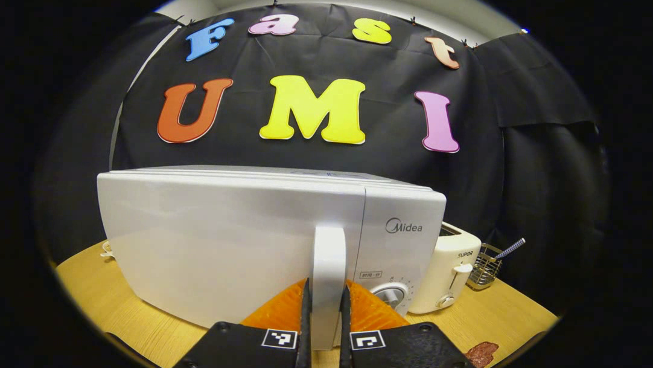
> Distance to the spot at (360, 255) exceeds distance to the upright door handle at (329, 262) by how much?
22 millimeters.
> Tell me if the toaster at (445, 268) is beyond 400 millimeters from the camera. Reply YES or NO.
NO.
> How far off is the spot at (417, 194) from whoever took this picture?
131 millimeters.
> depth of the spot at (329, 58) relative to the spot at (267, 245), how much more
462 millimeters.
